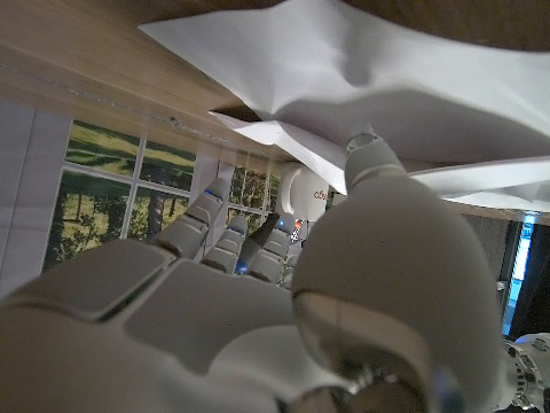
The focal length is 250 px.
1. The spot at pixel (198, 161) is how far from the camera in centimetres?
65.5 cm
2. Guess how far the spot at pixel (274, 75) is from the lens. I need it in centimetres.
14.8 cm
3. Measured from the camera, is the spot at pixel (259, 194) farther than the spot at pixel (48, 233)? (Y/N)
Y
4. Compute the depth of the spot at pixel (99, 256) in camera coordinates. I need it in centimetres.
7.0 cm
5. What's the z-distance of the spot at pixel (123, 101) from the camera in centimetres?
29.7 cm
